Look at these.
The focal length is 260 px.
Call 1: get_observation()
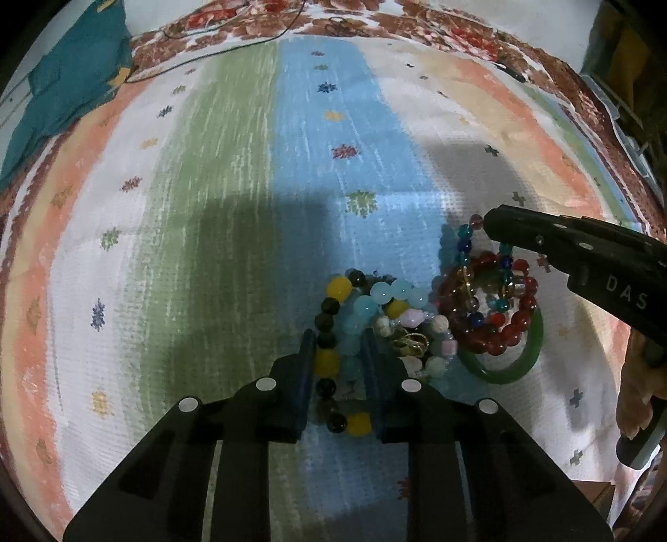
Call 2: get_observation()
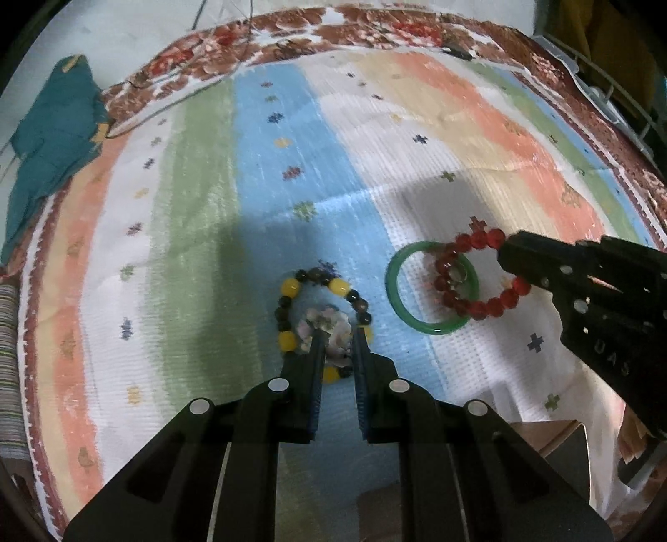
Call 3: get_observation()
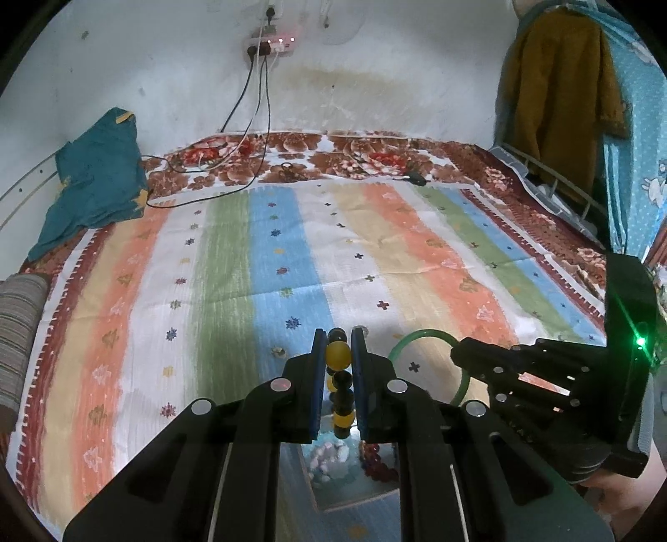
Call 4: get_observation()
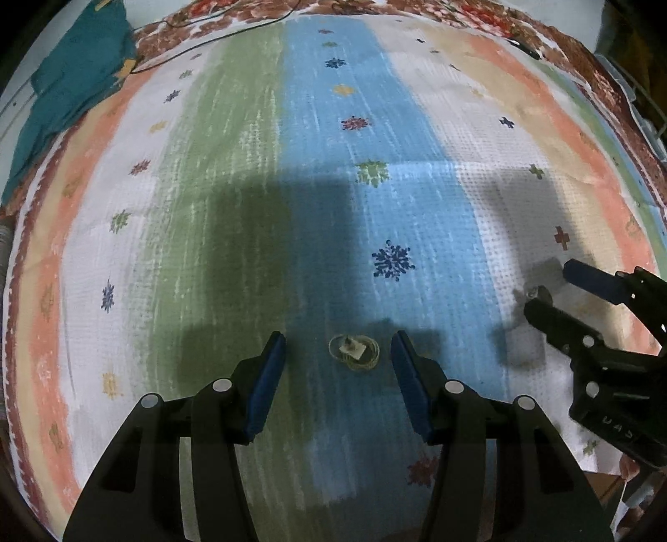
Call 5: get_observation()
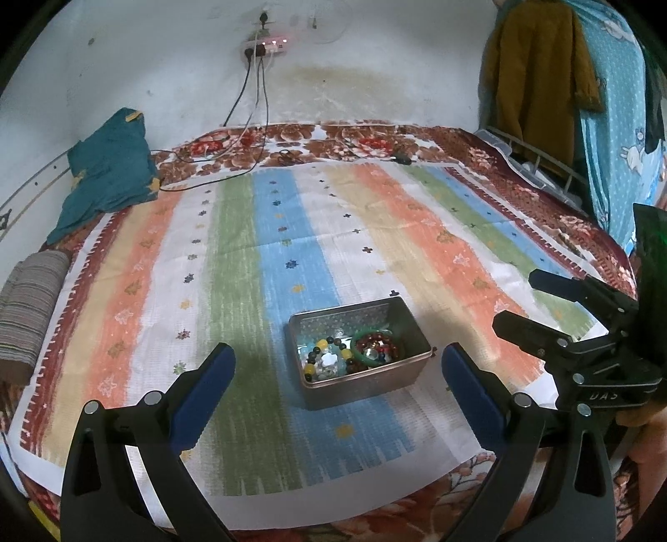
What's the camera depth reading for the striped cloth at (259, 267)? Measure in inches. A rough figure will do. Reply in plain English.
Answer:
Looks like 17 inches.
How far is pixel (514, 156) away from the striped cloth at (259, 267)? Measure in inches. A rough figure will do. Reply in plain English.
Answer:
52 inches or so.
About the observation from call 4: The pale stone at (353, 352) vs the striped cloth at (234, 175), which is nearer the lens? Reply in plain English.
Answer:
The pale stone is closest.
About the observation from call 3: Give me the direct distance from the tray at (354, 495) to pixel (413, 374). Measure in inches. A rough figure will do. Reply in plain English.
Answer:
Somewhere around 7 inches.
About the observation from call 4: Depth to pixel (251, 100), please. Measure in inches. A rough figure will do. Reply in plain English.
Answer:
I'd estimate 7 inches.
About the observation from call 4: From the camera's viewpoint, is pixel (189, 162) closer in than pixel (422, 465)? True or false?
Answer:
False
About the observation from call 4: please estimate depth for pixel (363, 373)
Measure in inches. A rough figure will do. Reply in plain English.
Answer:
Looks like 5 inches.
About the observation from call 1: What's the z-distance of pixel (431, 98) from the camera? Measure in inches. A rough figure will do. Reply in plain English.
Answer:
I'd say 9 inches.
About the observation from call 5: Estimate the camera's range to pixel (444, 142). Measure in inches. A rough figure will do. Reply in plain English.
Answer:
It's 40 inches away.
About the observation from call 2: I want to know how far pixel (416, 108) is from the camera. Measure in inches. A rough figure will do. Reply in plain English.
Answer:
Pixel (416, 108) sits about 11 inches away.
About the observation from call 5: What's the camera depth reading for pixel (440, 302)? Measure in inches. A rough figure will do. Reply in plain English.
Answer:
15 inches.
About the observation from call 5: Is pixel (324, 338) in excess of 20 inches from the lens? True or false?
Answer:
False
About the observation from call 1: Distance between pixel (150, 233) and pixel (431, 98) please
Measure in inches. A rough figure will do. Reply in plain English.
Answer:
Roughly 12 inches.
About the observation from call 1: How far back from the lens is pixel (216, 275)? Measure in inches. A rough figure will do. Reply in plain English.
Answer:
Its depth is about 5 inches.
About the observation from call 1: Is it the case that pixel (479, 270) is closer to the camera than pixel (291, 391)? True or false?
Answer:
False
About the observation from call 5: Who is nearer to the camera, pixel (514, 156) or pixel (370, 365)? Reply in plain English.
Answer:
Pixel (370, 365), by the look of it.
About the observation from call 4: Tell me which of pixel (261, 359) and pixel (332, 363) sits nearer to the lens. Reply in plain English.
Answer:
Closer: pixel (261, 359)
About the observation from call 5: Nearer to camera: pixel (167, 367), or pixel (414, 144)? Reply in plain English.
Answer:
Pixel (167, 367) is closer.
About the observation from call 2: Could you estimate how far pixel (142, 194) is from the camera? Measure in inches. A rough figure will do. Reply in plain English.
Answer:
Roughly 9 inches.
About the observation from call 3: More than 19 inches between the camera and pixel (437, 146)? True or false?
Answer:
True
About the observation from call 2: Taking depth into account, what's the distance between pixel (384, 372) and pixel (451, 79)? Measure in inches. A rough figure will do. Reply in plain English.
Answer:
Just about 20 inches.
